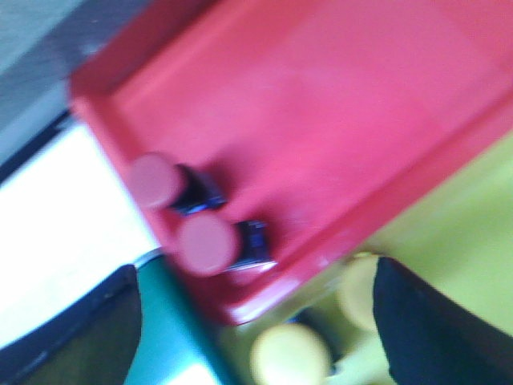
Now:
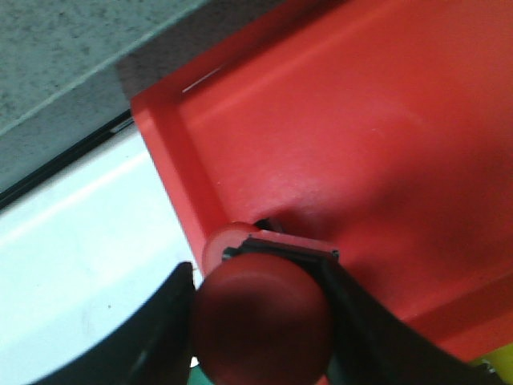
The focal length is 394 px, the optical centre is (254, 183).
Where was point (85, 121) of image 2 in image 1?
[26, 107]
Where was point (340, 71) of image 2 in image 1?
[239, 44]
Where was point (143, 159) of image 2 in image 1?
[86, 144]
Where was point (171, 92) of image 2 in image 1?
[101, 80]
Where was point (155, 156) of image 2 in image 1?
[90, 131]
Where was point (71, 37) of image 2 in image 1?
[4, 31]
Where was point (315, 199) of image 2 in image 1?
[230, 150]
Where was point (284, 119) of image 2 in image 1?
[199, 90]
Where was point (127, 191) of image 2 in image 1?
[73, 174]
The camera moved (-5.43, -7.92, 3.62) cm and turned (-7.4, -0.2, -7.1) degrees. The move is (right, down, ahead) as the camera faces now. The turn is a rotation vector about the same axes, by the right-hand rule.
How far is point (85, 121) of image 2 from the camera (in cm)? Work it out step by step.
In image 1: (26, 107)
Lens distortion: small
Corrected for the turn = (26, 107) rotated by (7.4, 0.2, 7.1) degrees = (34, 24)
Shift in y = 24 - 121 = -97 px
Pixels from centre = 24 - 183 = -159 px
Depth = (focal length * move down - pixels from centre * move ahead) / shift = (394 * (-7.92) - (-159) * 3.62) / (-97) = (-3120.48 - (-575.58)) / (-97) = -2544.9 / (-97) = 26.2 cm
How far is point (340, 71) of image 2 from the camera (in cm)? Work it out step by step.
In image 1: (239, 44)
Lens distortion: small
Corrected for the turn = (239, 44) rotated by (7.4, 0.2, 7.1) degrees = (261, -17)
Shift in y = -17 - 71 = -88 px
Pixels from centre = -17 - 183 = -200 px
Depth = (focal length * move down - pixels from centre * move ahead) / shift = (394 * (-7.92) - (-200) * 3.62) / (-88) = (-3120.48 - (-724)) / (-88) = -2396.48 / (-88) = 27.2 cm
